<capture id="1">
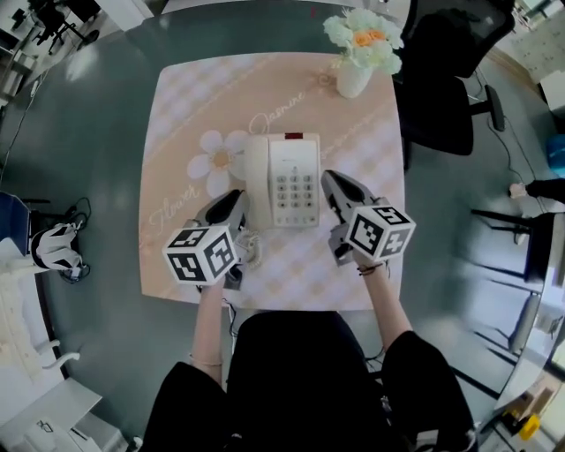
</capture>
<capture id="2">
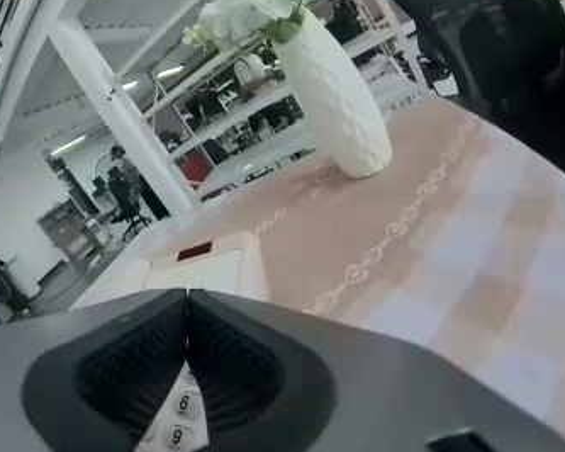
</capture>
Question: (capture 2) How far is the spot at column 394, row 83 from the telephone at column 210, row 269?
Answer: 1.93m

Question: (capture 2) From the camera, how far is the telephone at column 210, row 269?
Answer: 0.18m

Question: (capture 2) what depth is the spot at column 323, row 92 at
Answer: 0.24m

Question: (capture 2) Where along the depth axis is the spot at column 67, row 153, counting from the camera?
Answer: 3.84m

